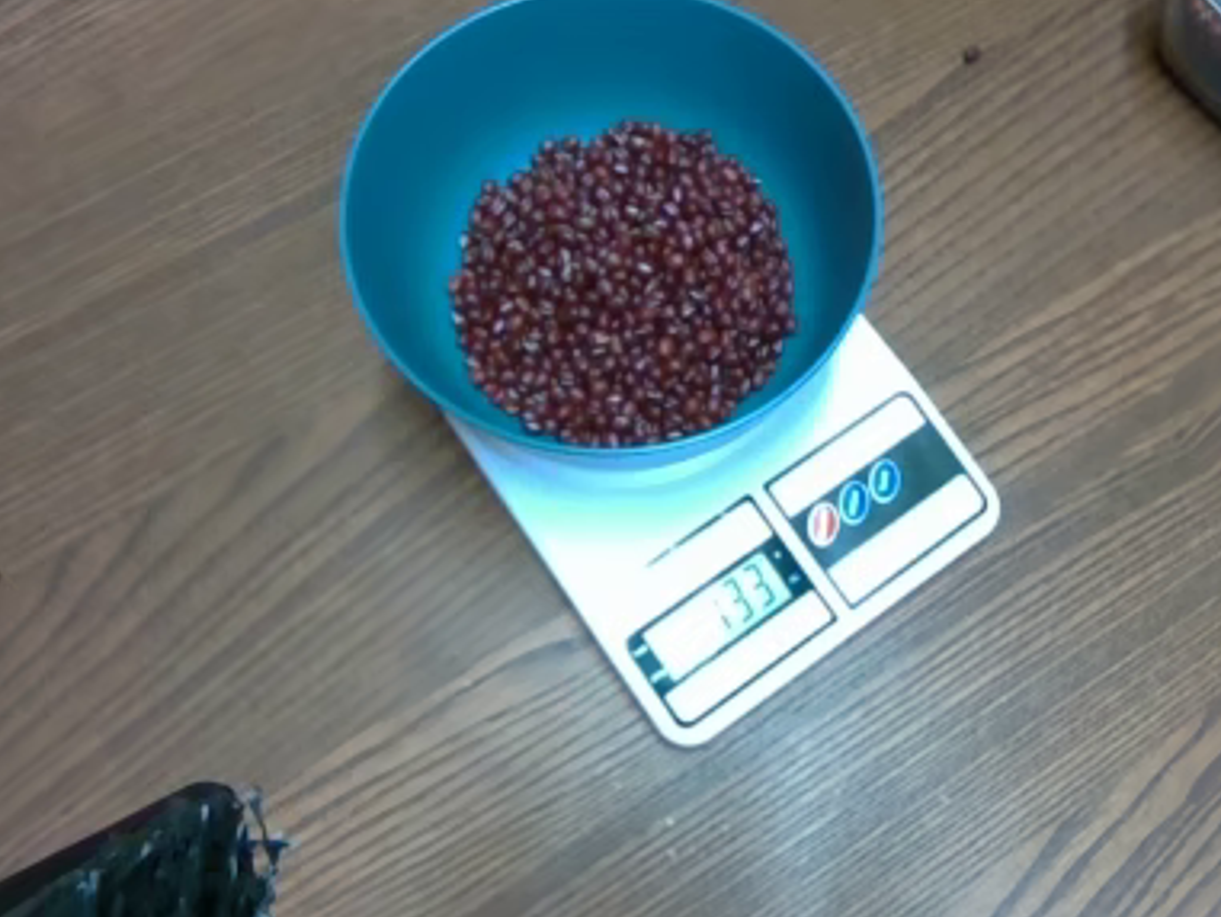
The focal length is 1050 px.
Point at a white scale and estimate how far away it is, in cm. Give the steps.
Pixel: (732, 556)
Edge pixels: (567, 593), (899, 364)
Apparent size = √((899 - 567)² + (593 - 364)²) = 403 px
True size ≈ 15.1 cm
Distance = focal length × true size / apparent size = 1050 × 15.1 / 403 = 39.3 cm
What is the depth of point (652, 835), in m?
0.363
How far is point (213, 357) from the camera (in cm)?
40.7
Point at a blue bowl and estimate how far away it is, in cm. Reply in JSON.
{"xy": [575, 59], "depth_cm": 36.6}
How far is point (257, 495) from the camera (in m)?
0.391
